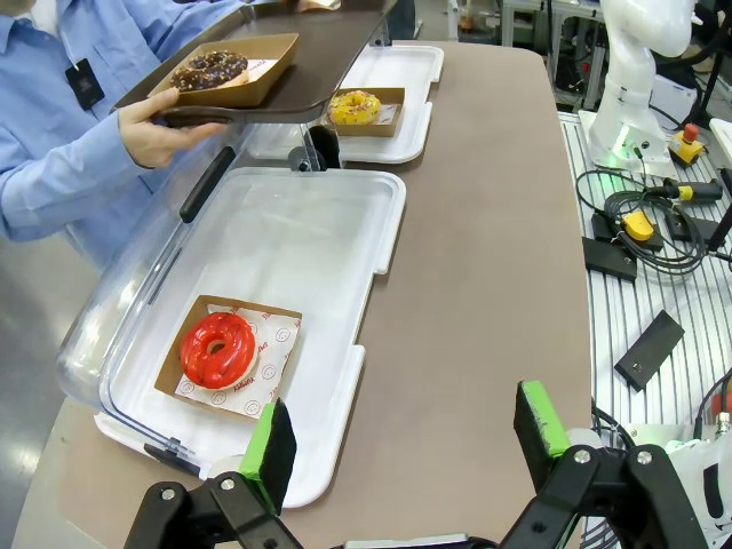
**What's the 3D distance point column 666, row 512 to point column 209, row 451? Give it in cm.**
42.4

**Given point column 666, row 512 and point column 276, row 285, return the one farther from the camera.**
point column 276, row 285

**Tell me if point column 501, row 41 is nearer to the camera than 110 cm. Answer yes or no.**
no

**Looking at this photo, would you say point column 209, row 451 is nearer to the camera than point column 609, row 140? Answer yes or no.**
yes

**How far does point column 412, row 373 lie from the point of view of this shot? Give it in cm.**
43.3

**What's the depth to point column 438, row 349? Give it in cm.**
44.6

